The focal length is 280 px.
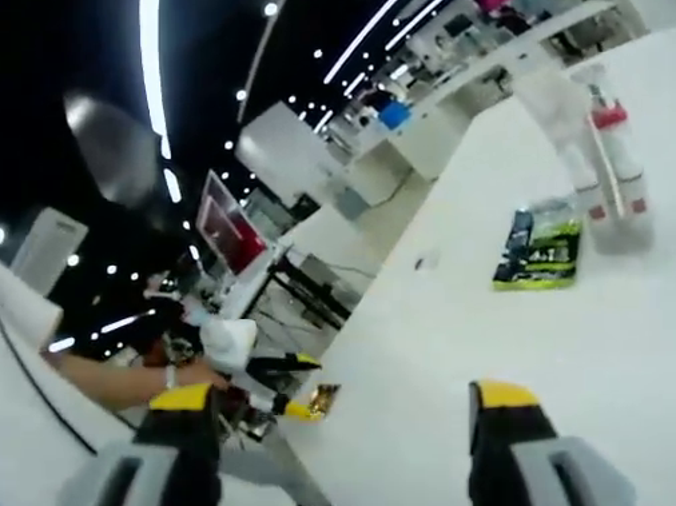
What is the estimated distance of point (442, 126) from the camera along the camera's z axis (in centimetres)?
229.6

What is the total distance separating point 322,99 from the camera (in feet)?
15.35

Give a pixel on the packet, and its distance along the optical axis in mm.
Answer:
(539, 248), 275 mm

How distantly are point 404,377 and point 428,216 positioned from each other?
0.40 m

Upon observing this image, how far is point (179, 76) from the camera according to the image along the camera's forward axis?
86.17 inches

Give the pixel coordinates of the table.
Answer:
(609, 346)

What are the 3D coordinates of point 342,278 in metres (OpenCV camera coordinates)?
(0.035, 0.190, 2.095)

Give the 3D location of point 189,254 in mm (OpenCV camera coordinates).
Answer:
(-2687, 5, 4545)

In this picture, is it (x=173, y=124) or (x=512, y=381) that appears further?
(x=173, y=124)

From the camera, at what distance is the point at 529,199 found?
1.157 feet

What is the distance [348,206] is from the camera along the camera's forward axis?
4.39 m

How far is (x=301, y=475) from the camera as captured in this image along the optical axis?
0.947 ft

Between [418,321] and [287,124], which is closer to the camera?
[418,321]

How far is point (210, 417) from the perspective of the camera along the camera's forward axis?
0.259 feet

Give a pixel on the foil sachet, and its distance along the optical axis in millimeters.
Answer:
[323, 401], 396 millimeters

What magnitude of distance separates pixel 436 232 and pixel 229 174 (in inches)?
200.25

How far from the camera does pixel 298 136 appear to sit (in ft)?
14.48

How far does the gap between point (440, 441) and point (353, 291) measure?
6.446 ft

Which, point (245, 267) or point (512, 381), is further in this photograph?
point (245, 267)

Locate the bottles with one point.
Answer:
(609, 172)

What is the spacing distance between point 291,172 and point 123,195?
3.84 meters
